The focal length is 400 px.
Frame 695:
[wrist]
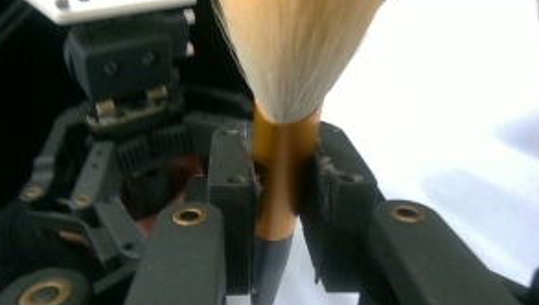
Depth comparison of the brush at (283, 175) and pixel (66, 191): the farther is pixel (66, 191).
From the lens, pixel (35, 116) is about 86.7 cm away.
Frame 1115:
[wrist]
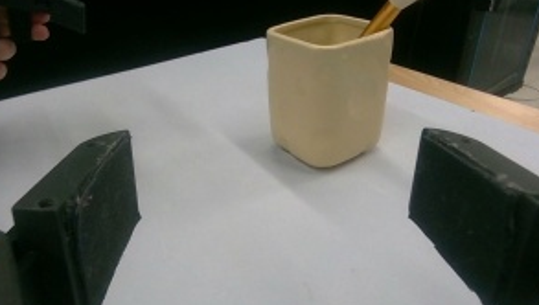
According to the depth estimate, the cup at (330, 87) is 30.9 cm from the camera.
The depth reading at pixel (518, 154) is 36.6 cm.
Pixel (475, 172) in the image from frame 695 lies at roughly 25.5 cm from the camera.
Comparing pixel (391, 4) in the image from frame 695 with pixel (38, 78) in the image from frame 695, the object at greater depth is pixel (38, 78) in the image from frame 695.
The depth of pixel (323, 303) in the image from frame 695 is 25.4 cm.
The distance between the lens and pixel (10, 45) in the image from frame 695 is 79.0 cm.
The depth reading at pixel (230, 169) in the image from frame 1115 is 36.1 cm.
